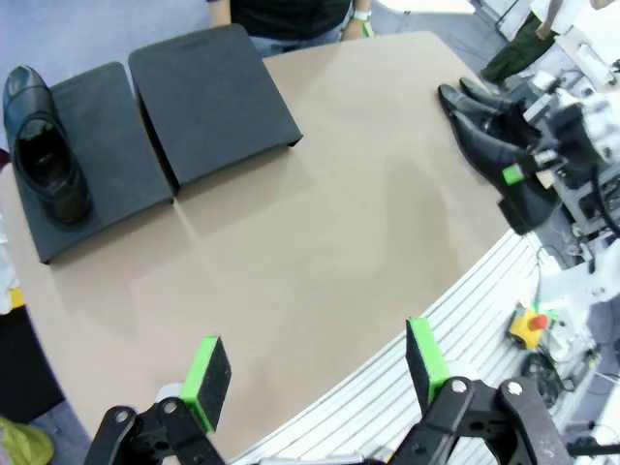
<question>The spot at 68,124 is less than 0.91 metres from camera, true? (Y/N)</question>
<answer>Y</answer>
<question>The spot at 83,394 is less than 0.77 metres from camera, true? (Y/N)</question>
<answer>Y</answer>
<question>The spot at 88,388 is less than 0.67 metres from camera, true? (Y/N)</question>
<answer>Y</answer>
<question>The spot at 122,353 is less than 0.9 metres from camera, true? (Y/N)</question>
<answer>Y</answer>
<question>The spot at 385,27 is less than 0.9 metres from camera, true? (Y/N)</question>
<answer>N</answer>
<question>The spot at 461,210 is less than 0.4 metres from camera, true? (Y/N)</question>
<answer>N</answer>
